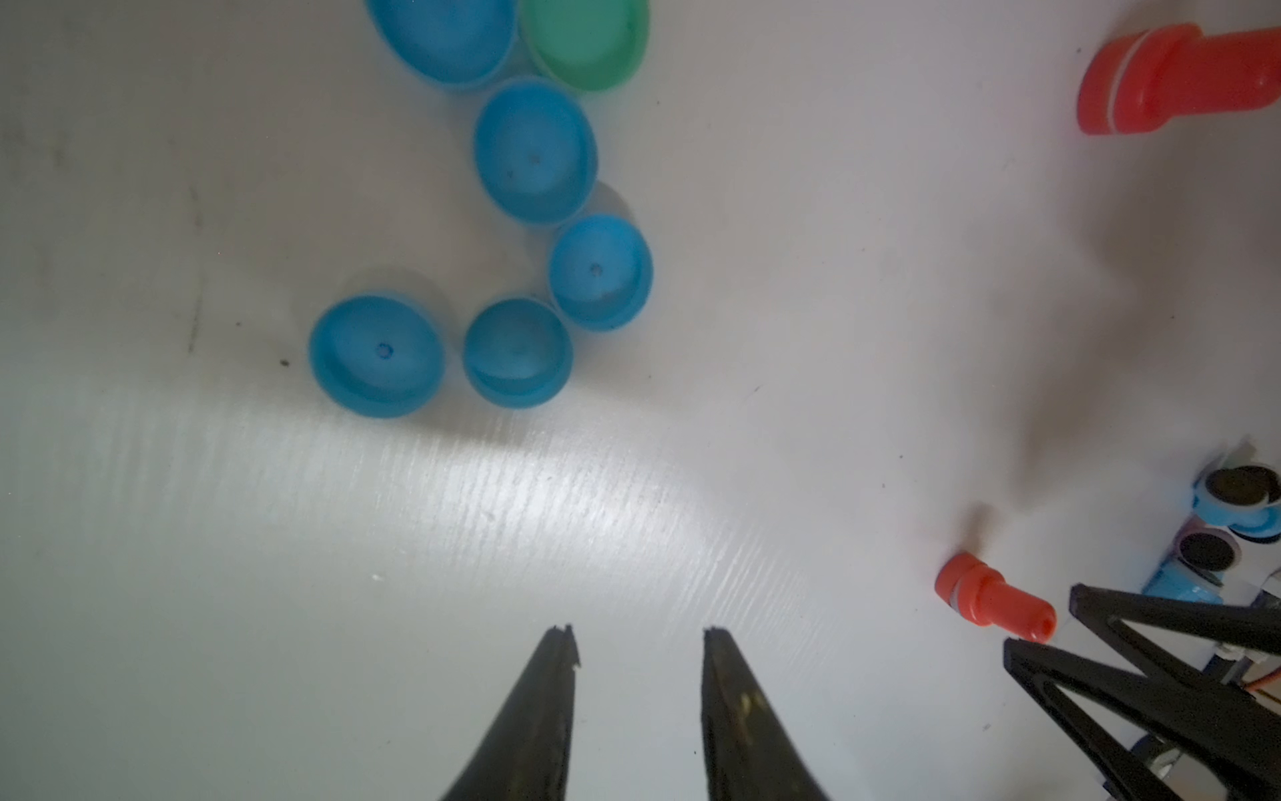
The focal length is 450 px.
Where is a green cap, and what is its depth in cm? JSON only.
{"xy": [590, 41], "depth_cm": 9.3}
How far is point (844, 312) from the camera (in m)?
0.143
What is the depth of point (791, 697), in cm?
21.4
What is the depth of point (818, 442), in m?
0.159
